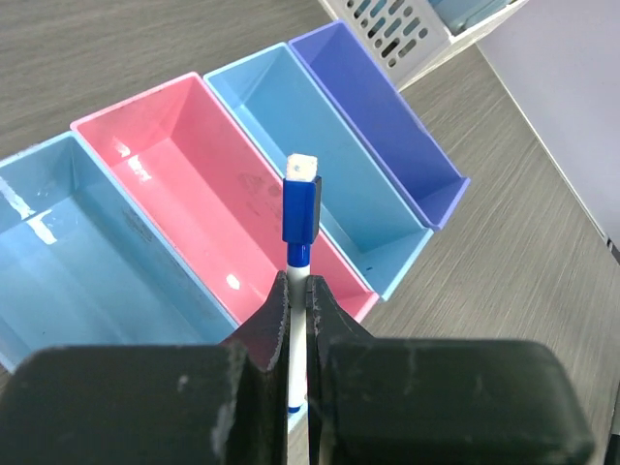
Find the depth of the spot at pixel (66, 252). Around 214 millimetres
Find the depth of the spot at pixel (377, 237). Around 303 millimetres
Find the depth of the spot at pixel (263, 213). Around 247 millimetres
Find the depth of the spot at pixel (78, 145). Around 169 millimetres
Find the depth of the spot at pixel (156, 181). Around 251 millimetres
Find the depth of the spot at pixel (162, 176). Around 255 millimetres
